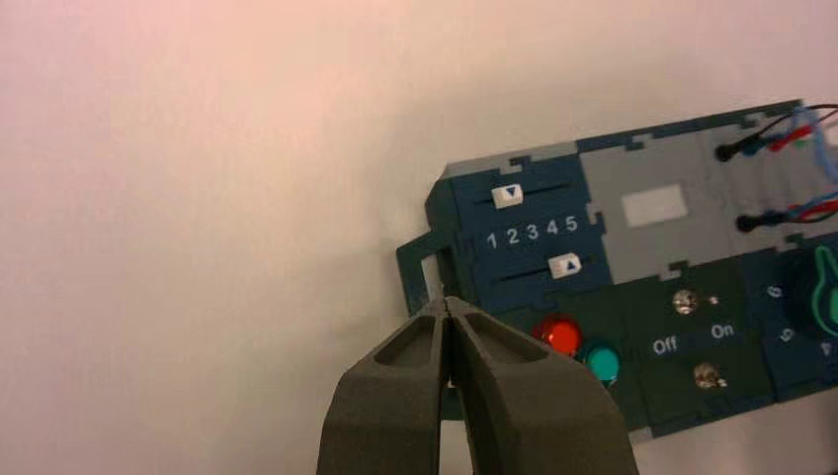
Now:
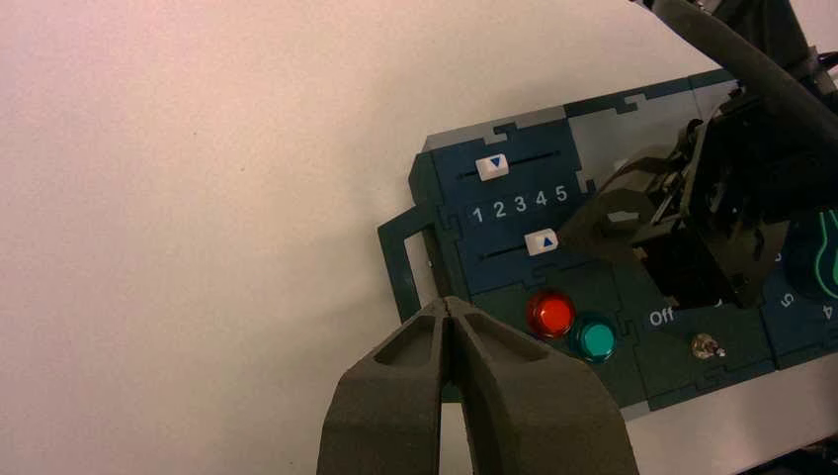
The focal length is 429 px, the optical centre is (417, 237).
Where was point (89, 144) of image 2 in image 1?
[122, 158]
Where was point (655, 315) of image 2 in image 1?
[659, 343]
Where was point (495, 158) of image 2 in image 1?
[510, 188]
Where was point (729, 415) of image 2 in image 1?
[730, 447]
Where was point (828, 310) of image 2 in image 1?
[826, 346]
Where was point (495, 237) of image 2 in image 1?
[508, 263]
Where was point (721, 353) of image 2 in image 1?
[723, 384]
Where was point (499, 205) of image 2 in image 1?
[512, 232]
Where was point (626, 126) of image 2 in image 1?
[633, 163]
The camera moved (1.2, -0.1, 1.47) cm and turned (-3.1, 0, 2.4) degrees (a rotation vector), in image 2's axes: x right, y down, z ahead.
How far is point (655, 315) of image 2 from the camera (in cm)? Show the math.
Same point in image 1: (659, 343)
Lens distortion: small
Without the rotation = (659, 343) rotated by (3.1, 0, -2.4) degrees = (660, 309)
Parallax in y = 309 - 315 = -6 px, too small to triangulate
Depth: about 29.3 cm
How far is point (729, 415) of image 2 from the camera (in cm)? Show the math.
Same point in image 1: (730, 447)
Lens distortion: small
Without the rotation = (730, 447) rotated by (3.1, 0, -2.4) degrees = (730, 406)
Parallax in y = 406 - 415 = -9 px, too small to triangulate
Depth: about 37.9 cm
